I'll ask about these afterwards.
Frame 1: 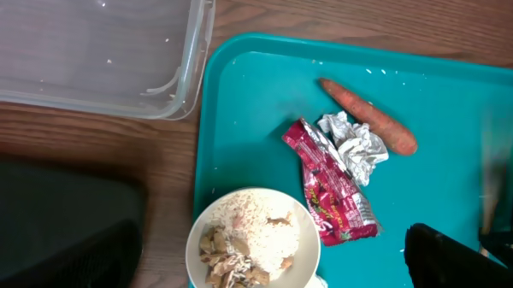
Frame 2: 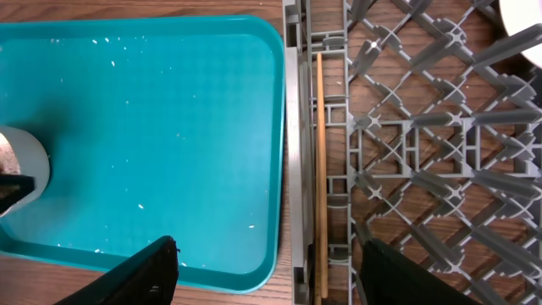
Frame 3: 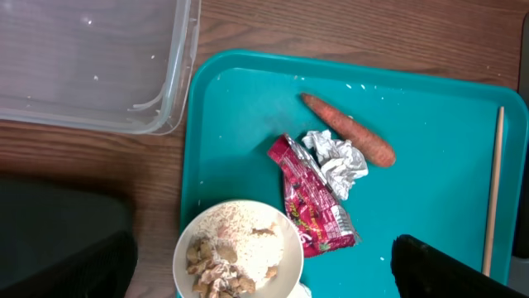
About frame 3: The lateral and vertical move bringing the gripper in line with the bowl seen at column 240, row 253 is 2.5 centimeters left and 13.8 centimeters down.
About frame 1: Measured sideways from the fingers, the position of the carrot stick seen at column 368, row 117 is 9.4 centimeters right.
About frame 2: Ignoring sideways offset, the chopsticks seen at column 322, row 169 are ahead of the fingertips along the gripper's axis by 16.1 centimeters.
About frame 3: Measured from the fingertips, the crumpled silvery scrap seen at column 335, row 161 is 18.2 centimeters away.
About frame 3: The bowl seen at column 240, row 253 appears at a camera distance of 26.8 centimeters.
